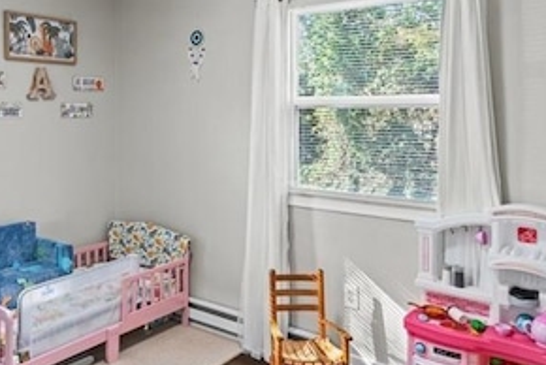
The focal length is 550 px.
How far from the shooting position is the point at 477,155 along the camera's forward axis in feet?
9.57

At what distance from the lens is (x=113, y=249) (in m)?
4.25

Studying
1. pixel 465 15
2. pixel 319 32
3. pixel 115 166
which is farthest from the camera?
pixel 115 166

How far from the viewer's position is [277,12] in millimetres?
3374

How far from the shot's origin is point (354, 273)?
136 inches

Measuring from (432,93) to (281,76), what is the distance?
2.87ft

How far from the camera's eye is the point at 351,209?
341cm

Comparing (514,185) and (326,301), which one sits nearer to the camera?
(514,185)

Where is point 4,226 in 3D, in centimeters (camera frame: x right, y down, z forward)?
(-176, 30, 342)

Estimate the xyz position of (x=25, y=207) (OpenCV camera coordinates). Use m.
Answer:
(-1.72, 0.18, 3.63)

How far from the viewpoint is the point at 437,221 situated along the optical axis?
9.73 ft

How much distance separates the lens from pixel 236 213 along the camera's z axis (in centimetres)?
386

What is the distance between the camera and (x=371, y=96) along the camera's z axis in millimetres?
3323

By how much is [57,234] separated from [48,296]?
106cm

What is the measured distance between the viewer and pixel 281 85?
11.4 feet

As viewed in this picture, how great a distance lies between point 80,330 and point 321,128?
6.21 ft

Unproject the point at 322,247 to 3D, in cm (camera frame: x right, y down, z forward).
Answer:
(28, 38, 354)

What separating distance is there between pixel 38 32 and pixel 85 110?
72 cm

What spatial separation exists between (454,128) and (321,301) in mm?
1216

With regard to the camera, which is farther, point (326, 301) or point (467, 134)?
point (326, 301)

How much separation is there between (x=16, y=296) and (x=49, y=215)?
3.21 ft

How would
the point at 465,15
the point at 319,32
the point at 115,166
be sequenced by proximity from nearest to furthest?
1. the point at 465,15
2. the point at 319,32
3. the point at 115,166

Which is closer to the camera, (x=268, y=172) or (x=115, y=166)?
(x=268, y=172)
